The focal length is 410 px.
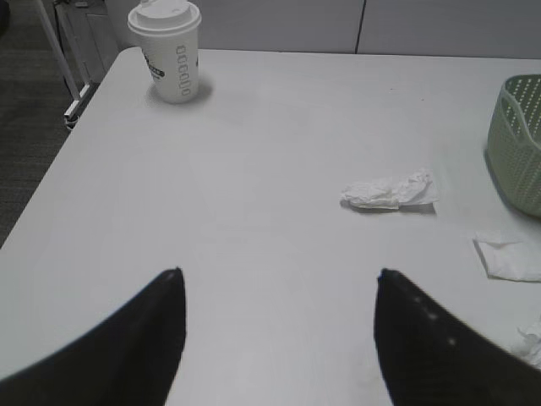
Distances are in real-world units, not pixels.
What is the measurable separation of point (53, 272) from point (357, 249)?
29.6 cm

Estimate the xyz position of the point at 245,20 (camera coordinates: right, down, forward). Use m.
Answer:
(-0.044, -0.273, 0.669)

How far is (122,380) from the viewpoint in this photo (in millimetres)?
76

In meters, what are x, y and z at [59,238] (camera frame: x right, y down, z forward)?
(-0.217, 0.048, 0.425)

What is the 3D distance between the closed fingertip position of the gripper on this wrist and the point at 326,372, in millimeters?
251

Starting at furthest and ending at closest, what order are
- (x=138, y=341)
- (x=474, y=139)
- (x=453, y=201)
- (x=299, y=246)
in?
(x=474, y=139) → (x=453, y=201) → (x=299, y=246) → (x=138, y=341)

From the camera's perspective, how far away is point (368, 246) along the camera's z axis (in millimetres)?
426

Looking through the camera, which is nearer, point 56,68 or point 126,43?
point 126,43

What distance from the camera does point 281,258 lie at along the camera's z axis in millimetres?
414

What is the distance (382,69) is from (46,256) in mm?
539

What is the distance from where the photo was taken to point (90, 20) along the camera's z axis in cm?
140.0

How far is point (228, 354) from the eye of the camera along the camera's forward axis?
348 millimetres

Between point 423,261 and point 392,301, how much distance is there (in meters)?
0.34

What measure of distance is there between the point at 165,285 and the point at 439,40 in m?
0.70

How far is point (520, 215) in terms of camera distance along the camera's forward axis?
1.499 ft

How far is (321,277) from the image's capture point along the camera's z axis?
40.0cm

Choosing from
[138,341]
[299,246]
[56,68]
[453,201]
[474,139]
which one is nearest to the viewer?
[138,341]

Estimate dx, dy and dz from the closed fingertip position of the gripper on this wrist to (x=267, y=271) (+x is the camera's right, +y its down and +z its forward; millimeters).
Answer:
(-8, 46, 283)

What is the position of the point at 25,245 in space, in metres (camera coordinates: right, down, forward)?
(-0.247, 0.054, 0.418)

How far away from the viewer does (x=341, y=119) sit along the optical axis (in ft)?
1.88

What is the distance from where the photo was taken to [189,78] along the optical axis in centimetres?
56.8

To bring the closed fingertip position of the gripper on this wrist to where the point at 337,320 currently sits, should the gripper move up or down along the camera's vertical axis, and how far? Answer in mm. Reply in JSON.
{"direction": "down", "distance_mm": 83}

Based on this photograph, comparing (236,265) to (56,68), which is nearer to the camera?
(236,265)

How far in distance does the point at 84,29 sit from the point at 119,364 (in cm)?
159.9

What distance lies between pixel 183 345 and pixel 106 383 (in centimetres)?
5.0

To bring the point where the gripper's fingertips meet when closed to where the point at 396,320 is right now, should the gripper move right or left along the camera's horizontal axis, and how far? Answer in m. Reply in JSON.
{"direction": "right", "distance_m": 0.028}
